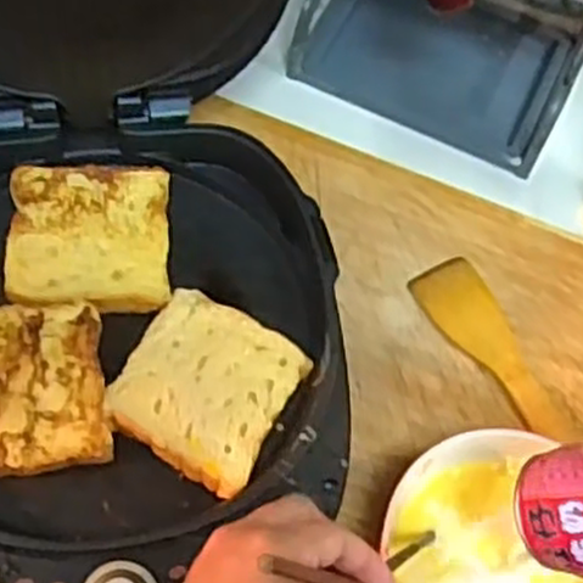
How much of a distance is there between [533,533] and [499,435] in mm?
115

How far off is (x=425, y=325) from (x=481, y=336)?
4.0 centimetres

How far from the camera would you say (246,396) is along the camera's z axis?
1.821ft

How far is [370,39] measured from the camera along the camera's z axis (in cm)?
82.9

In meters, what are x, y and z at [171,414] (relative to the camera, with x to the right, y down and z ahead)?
(-0.072, 0.073, 0.543)

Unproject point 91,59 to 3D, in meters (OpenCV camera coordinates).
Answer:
(-0.132, -0.154, 0.594)

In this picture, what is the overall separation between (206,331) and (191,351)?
0.62 inches

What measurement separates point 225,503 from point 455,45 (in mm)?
498

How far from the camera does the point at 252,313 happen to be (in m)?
0.607

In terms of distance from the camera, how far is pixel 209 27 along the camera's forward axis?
58.9 cm

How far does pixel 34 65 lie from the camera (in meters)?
0.586

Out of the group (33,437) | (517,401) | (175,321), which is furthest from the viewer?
(517,401)

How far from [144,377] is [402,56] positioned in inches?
16.75

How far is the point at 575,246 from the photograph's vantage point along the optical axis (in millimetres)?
711

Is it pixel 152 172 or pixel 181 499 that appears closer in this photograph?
pixel 181 499

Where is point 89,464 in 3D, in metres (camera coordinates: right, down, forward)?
(-0.119, 0.102, 0.534)

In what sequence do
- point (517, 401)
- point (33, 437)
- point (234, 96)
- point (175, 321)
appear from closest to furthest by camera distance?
point (33, 437), point (175, 321), point (517, 401), point (234, 96)

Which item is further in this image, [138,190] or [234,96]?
[234,96]

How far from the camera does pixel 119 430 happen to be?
541 millimetres

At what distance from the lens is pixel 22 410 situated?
0.530 metres

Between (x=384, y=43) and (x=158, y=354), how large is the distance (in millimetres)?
409

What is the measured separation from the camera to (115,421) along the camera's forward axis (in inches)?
21.25
